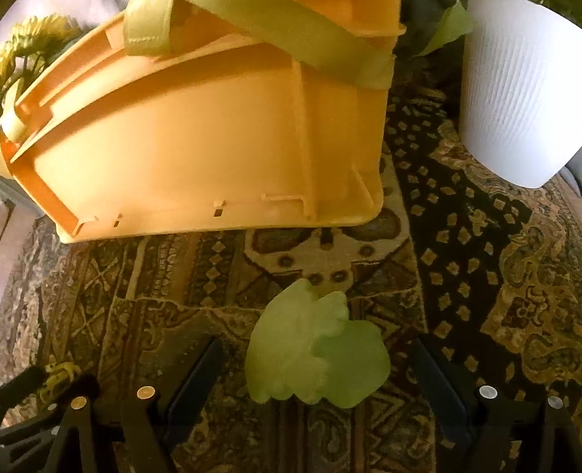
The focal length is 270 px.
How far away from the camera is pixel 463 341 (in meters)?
0.11

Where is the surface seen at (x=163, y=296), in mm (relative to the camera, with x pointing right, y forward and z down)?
(-82, 152, 36)

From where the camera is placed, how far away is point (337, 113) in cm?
10.5

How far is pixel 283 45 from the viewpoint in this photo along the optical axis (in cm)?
6.7

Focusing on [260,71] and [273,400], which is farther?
[273,400]

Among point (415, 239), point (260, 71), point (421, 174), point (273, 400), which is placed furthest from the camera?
point (421, 174)

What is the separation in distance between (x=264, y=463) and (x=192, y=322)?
86 mm

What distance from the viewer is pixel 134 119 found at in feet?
0.35

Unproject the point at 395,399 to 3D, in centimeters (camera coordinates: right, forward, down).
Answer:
(4.9, 10.1, 7.7)

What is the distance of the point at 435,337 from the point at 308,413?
0.247 feet

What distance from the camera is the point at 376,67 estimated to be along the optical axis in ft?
0.27

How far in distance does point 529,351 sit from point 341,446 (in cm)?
12.0

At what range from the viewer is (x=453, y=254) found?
139mm

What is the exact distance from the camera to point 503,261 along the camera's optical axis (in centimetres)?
13.0

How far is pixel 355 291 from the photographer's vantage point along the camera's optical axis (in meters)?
0.14

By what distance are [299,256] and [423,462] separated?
0.13 metres

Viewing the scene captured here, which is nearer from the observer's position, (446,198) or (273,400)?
(273,400)

